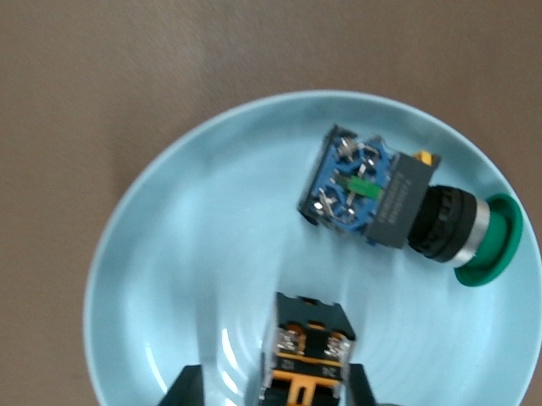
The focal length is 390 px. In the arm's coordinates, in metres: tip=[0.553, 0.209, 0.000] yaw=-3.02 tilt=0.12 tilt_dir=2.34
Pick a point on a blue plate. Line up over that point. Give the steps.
Blue plate: at (206, 236)
Where the gripper would land: (274, 382)
Gap right in the image ≈ -0.027 m
Gap up in the image ≈ 0.063 m
Image right, in the arm's axes = (cos(yaw), sin(yaw)) = (cos(-3.02), sin(-3.02)) = (-0.993, -0.121)
Image up, in the arm's axes = (-sin(yaw), cos(yaw)) = (0.121, -0.993)
Move = gap right * image right + gap up * image up = -0.027 * (-0.993, -0.121) + 0.063 * (0.121, -0.993) = (0.034, -0.059) m
Goal = tip + move = (0.553, 0.209) + (0.034, -0.059) = (0.587, 0.150) m
Distance to move = sqrt(0.034^2 + (-0.059)^2) = 0.068 m
Already lined up (within 0.02 m)? 0.068 >= 0.02, so no
